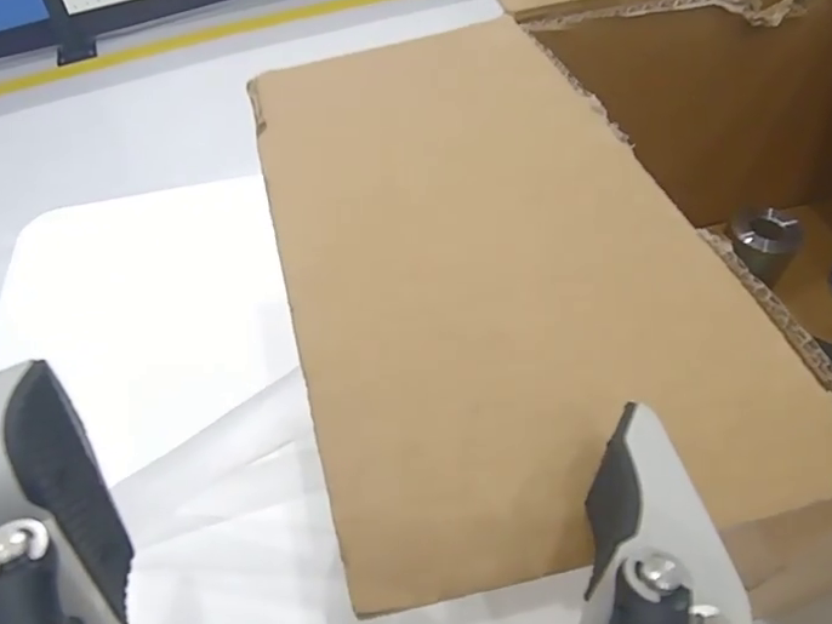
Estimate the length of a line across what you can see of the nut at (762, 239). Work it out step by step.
Actual size ~ 3.3 cm
Edges: (734, 221), (791, 258)
Apparent size = sqrt((791 - 734)**2 + (258 - 221)**2) = 68 px
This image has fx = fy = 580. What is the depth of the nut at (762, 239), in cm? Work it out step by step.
Depth = focal length * actual size / apparent size = 580 * 3.3 / 68 = 28.1 cm
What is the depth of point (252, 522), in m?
0.296
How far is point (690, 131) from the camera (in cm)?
29.7
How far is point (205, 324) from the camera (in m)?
0.378
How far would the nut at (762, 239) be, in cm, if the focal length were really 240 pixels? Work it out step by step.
Depth = focal length * actual size / apparent size = 240 * 3.3 / 68 = 11.6 cm
